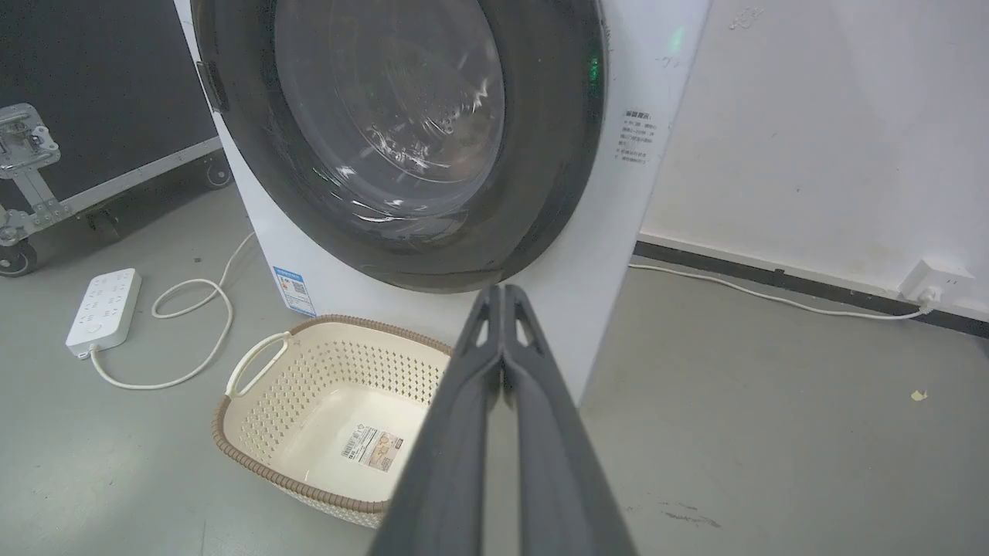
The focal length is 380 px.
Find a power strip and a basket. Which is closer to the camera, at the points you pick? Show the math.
Power strip: pixel (101, 323), depth ≈ 72.5 cm
Basket: pixel (317, 425), depth ≈ 60.3 cm
Comparison: 60.3 < 72.5
Answer: basket
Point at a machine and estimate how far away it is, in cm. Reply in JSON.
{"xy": [444, 128], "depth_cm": 45.8}
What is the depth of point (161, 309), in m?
0.802
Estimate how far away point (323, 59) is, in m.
0.453
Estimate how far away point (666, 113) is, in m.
0.326
